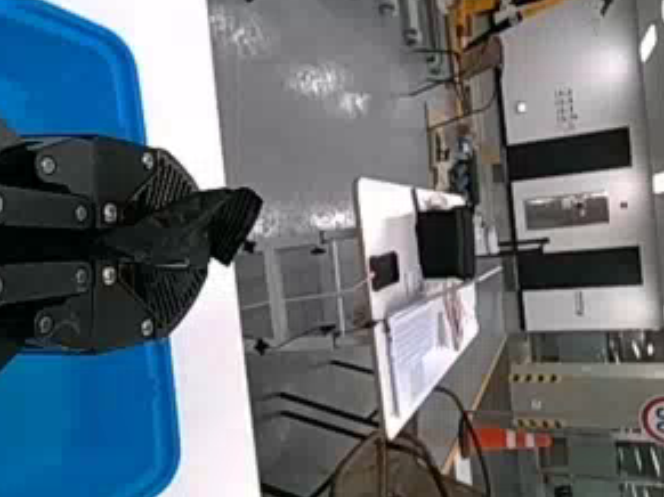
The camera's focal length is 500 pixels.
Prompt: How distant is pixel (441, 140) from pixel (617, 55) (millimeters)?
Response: Just about 5377 millimeters.

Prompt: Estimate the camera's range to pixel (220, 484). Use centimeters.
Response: The camera is 52.3 centimeters from pixel (220, 484).

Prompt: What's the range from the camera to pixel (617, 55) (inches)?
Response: Its depth is about 308.5 inches.

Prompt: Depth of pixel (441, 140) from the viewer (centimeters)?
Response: That's 460.8 centimeters.

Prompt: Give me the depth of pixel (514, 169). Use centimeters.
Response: 861.4 centimeters.

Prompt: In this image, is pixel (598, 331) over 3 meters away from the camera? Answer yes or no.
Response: Yes

